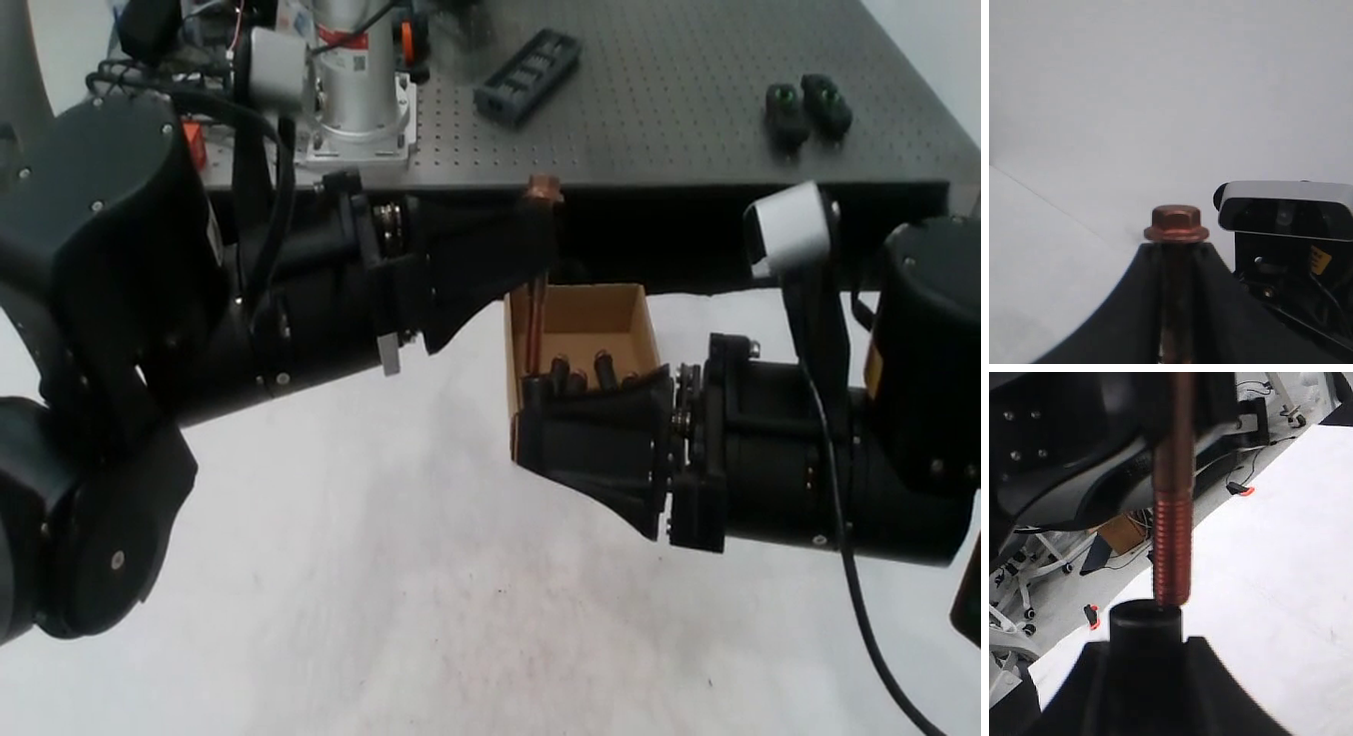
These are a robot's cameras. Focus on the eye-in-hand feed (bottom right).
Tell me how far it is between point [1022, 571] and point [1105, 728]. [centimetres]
320.4 cm
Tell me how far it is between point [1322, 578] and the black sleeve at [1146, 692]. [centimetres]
41.5 cm
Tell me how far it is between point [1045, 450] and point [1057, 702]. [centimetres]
7.3 cm
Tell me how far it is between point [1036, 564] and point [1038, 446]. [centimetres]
308.1 cm
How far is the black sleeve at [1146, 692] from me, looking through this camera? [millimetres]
103 mm
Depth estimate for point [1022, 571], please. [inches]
123.4 in
